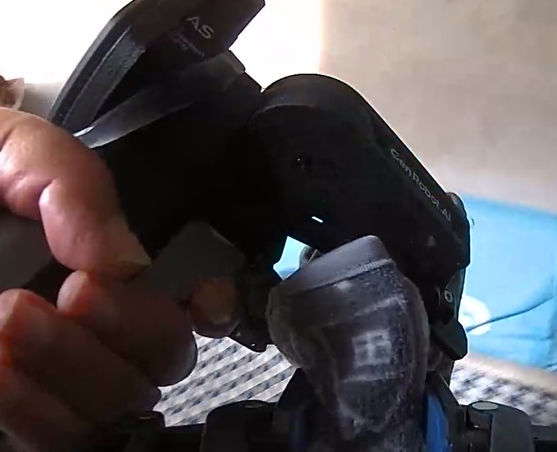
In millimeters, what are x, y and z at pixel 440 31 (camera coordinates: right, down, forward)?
(363, -466, 1051)

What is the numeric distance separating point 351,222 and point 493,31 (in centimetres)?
115.0

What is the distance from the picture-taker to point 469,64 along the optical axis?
3.513 feet

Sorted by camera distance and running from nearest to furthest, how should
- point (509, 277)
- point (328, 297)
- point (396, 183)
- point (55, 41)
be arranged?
point (328, 297) → point (396, 183) → point (509, 277) → point (55, 41)

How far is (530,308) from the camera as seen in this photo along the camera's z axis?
439mm

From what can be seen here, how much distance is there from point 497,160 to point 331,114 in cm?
113.6

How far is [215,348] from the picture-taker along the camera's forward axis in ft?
1.67

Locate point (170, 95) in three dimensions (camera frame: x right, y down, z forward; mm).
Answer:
(-28, -33, 119)

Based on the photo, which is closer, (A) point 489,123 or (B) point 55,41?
(B) point 55,41

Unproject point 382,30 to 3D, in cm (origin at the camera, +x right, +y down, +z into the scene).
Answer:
(22.2, -44.9, 103.9)

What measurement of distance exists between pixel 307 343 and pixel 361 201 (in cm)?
4.6

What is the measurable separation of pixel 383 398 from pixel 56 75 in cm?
108.9

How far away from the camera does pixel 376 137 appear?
0.12 m

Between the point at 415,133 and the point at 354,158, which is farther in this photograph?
the point at 415,133

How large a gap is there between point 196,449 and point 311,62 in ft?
3.41

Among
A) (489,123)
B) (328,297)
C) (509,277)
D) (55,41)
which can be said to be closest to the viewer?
(328,297)

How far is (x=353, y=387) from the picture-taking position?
0.10 meters

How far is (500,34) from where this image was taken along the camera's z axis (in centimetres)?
106.4

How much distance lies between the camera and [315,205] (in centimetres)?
14.1

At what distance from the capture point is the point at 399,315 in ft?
0.34

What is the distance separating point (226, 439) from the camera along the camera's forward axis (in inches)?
3.16

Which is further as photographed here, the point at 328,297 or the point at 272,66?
the point at 272,66

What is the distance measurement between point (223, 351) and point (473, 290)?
272 mm
